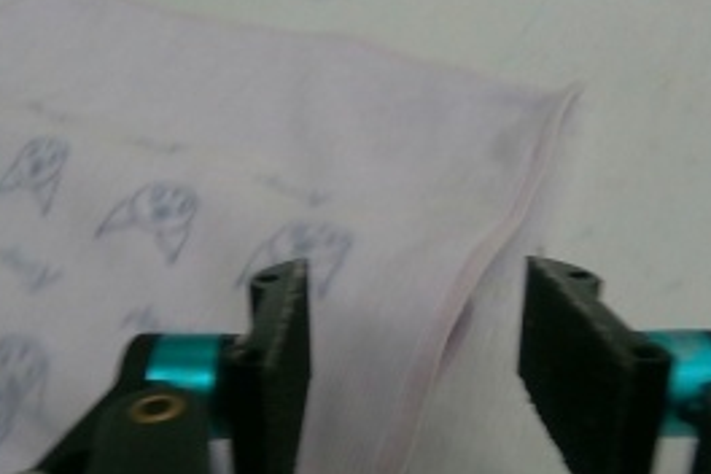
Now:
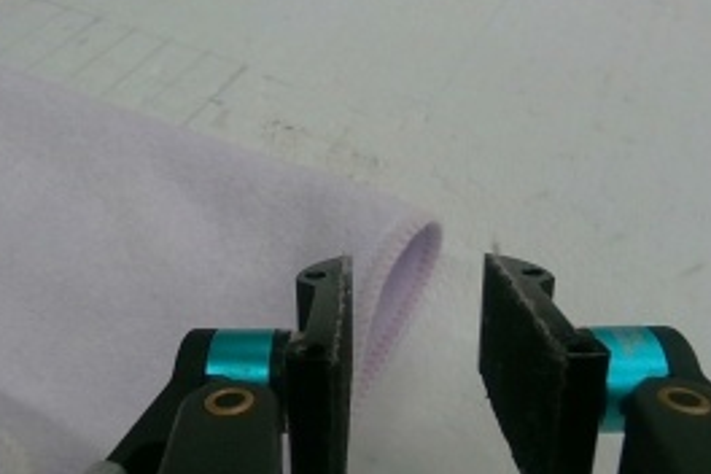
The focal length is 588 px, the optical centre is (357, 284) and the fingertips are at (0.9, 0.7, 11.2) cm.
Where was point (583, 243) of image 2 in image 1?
[630, 290]
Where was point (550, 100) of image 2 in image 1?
[598, 115]
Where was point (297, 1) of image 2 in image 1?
[318, 15]
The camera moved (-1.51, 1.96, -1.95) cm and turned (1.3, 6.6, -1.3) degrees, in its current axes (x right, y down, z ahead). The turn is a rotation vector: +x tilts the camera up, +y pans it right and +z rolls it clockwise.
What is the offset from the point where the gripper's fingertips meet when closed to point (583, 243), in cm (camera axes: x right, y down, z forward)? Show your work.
In image 1: (630, 290)
Lens distortion: small
Corrected for the turn = (630, 290) rotated by (-1.3, -6.6, 1.3) degrees = (551, 308)
Shift in y = 308 - 243 = 65 px
Pixels from centre = 308 - 284 = 24 px
Depth = (focal length * move down - pixels from centre * move ahead) / shift = (588 * 1.96 - 24 * (-1.95)) / 65 = (1152.48 - (-46.8)) / 65 = 1199.28 / 65 = 18.5 cm
Right of the camera = (x - centre x) * depth / focal length = (583 - 357) * 18.5 / 588 = 7.1 cm
Down from the camera = (y - centre y) * depth / focal length = (243 - 284) * 18.5 / 588 = -1.3 cm
Offset = (right, down, depth) - fingertips = (7.1, -1.3, 18.5) - (0.9, 0.7, 11.2) = (6.2, -2.0, 7.3) cm
If I closed now, would that point be between the fingertips? no
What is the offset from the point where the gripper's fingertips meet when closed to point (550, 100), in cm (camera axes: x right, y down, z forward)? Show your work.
In image 1: (598, 115)
Lens distortion: small
Corrected for the turn = (598, 115) rotated by (-1.3, -6.6, 1.3) degrees = (524, 140)
Shift in y = 140 - 100 = 40 px
Pixels from centre = 140 - 284 = -144 px
Depth = (focal length * move down - pixels from centre * move ahead) / shift = (588 * 1.96 - (-144) * (-1.95)) / 40 = (1152.48 - 280.8) / 40 = 871.68 / 40 = 21.8 cm
Right of the camera = (x - centre x) * depth / focal length = (550 - 357) * 21.8 / 588 = 7.2 cm
Down from the camera = (y - centre y) * depth / focal length = (100 - 284) * 21.8 / 588 = -6.8 cm
Offset = (right, down, depth) - fingertips = (7.2, -6.8, 21.8) - (0.9, 0.7, 11.2) = (6.3, -7.5, 10.6) cm
If I closed now, would that point be between the fingertips? no
